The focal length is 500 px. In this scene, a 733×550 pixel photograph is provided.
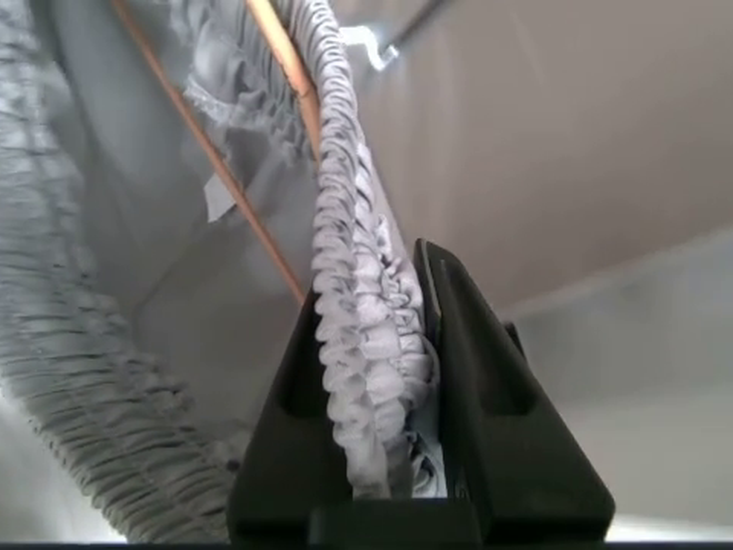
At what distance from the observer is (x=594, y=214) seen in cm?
108.8

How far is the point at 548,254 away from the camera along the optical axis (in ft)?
3.873

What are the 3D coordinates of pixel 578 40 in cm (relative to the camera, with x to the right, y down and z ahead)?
(45.7, -50.9, 107.0)

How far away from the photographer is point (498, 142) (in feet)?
4.102

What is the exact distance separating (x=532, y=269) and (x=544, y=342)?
18.1 centimetres

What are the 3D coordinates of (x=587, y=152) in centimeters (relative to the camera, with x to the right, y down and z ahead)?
(48.0, -26.9, 108.3)

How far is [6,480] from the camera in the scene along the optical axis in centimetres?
83.7

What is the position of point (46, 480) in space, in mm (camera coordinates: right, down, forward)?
(-598, 384, 867)

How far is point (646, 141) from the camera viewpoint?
99.0 cm

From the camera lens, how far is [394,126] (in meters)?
1.508

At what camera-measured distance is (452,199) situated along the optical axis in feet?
4.512

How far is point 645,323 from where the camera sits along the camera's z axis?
102.5 centimetres

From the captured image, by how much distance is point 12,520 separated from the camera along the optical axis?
0.821 metres

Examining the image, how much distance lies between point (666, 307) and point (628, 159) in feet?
1.017

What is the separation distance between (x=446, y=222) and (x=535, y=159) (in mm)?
311

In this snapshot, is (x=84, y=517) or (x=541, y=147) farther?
(x=541, y=147)

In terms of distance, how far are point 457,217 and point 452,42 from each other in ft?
1.554

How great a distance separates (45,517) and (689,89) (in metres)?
1.426

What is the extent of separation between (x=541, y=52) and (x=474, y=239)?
1.562ft

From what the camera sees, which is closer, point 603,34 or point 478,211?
point 603,34
